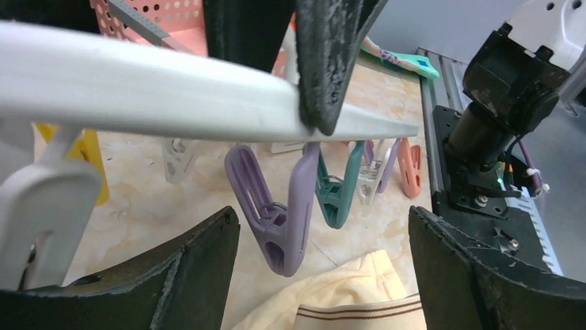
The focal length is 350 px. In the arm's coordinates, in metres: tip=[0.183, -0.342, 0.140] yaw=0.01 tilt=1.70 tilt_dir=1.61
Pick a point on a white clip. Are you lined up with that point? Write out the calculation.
White clip: pixel (372, 170)
Spot straight below the gripper: (322, 215)
Gap right in the picture ≈ 0.075 m
Gap up in the picture ≈ 0.160 m
Picture right, in the arm's axes = (cos(yaw), sin(yaw)) = (cos(0.01), sin(0.01)) = (1.000, 0.010)
Picture up, in the arm's axes = (-sin(yaw), cos(yaw)) = (-0.010, 1.000)
Move = gap right × picture right + gap up × picture up = 0.075 × (1.000, 0.010) + 0.160 × (-0.010, 1.000) = (0.073, 0.161) m
Target = tip + move = (0.183, -0.342) + (0.073, 0.161) = (0.256, -0.181) m
Length of the move = √(0.073² + 0.161²) = 0.177 m
Lined up (within 0.02 m)? 0.177 ≥ 0.02, so no
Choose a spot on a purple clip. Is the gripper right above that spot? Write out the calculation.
Purple clip: pixel (277, 222)
Spot straight below the gripper: (322, 215)
Gap right in the picture ≈ -0.019 m
Gap up in the picture ≈ -0.013 m
Picture right, in the arm's axes = (cos(yaw), sin(yaw)) = (cos(0.01), sin(0.01)) = (1.000, 0.010)
Picture up, in the arm's axes = (-sin(yaw), cos(yaw)) = (-0.010, 1.000)
Move = gap right × picture right + gap up × picture up = -0.019 × (1.000, 0.010) + (-0.013) × (-0.010, 1.000) = (-0.019, -0.013) m
Target = tip + move = (0.183, -0.342) + (-0.019, -0.013) = (0.164, -0.355) m
Length of the move = √((-0.019)² + (-0.013)²) = 0.023 m
Lined up (within 0.02 m)? 0.023 ≥ 0.02, so no
